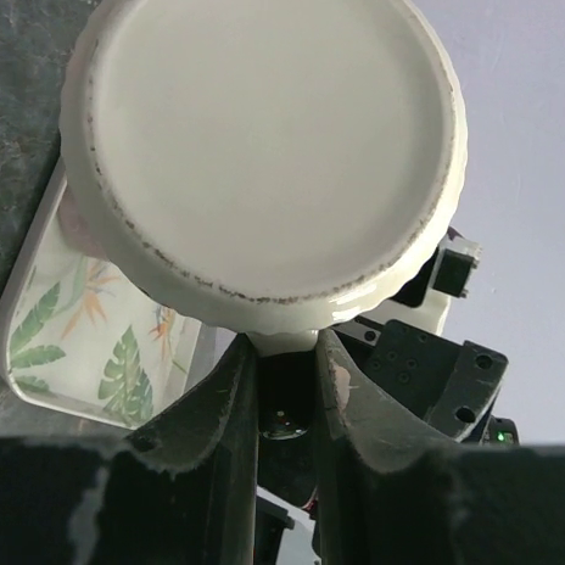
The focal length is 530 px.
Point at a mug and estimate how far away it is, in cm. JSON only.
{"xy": [264, 129], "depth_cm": 10.9}
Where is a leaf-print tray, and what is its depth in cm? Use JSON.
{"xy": [93, 348], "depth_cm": 39.1}
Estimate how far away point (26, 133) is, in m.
0.295
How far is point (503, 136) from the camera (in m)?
0.681
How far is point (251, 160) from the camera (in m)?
0.108
